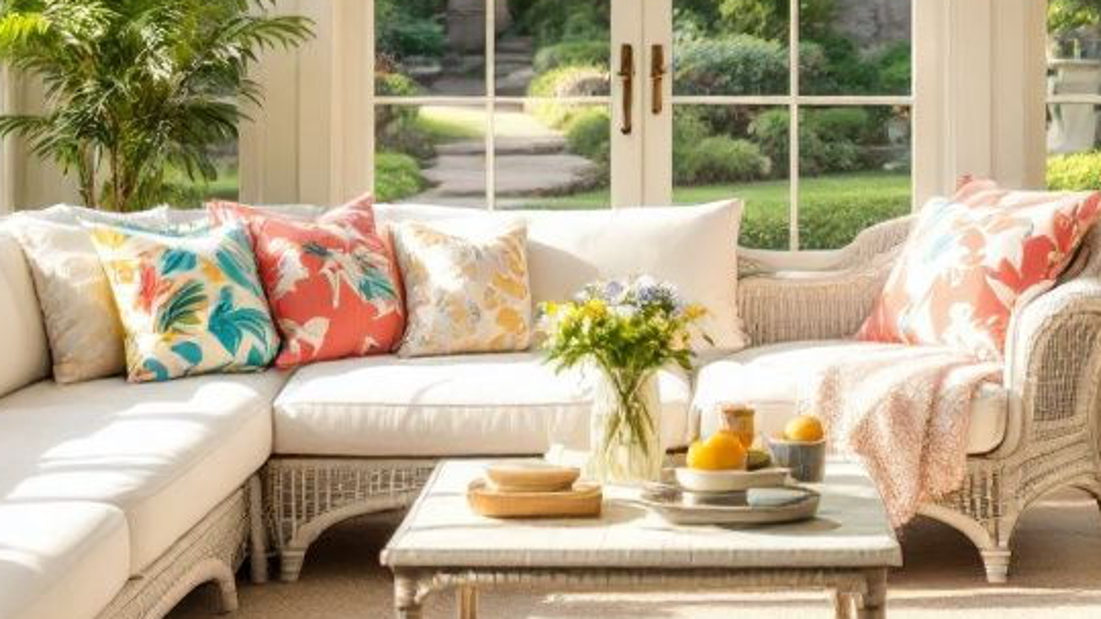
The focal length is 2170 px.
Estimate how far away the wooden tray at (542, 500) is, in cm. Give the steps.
Opposite edges: (467, 501), (604, 503)
Physical size ≈ 23.9 cm
Size in the image = √((604 − 467)² + (503 − 501)²) = 137 px
Depth = focal length × physical size / size in the image = 2170 × 23.9 / 137 = 378.6 cm
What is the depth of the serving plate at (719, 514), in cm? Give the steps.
Opposite edges: (641, 503), (821, 499)
Physical size ≈ 31.3 cm
Size in the image = √((821 − 641)² + (503 − 499)²) = 180 px
Depth = focal length × physical size / size in the image = 2170 × 31.3 / 180 = 377.3 cm
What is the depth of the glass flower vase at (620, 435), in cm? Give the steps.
Opposite edges: (606, 373), (606, 486)
Physical size ≈ 21.4 cm
Size in the image = 486 − 373 = 113 px
Depth = focal length × physical size / size in the image = 2170 × 21.4 / 113 = 411.0 cm
